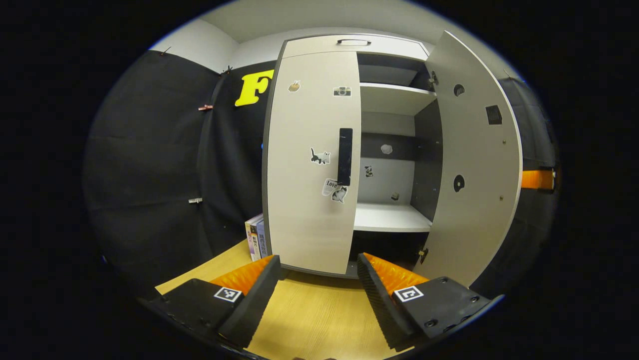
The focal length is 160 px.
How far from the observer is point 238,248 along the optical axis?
71.9cm

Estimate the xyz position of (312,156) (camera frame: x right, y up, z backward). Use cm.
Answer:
(-1.6, 7.6, -40.1)

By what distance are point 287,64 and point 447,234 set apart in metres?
0.734

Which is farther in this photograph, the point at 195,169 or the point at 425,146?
the point at 195,169

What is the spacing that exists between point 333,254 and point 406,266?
296 millimetres

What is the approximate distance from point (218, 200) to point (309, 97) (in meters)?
0.947

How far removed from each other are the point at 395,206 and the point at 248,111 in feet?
3.264

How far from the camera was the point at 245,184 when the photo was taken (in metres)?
0.894

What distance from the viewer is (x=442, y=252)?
28.5 centimetres

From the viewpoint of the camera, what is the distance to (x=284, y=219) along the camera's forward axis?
0.447 meters

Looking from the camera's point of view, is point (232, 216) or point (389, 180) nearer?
point (389, 180)

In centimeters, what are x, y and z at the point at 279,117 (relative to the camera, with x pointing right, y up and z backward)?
(-11.2, 20.8, -40.8)

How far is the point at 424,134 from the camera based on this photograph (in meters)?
0.483

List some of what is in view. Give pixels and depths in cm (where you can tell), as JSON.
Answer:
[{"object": "wooden table", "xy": [314, 320]}, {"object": "white shelf", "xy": [389, 220], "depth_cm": 45.4}, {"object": "shoe cabinet", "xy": [349, 47]}]

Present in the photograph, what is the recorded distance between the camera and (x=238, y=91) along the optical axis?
818 millimetres

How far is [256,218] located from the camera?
65.1 centimetres

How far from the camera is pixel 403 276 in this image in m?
0.087
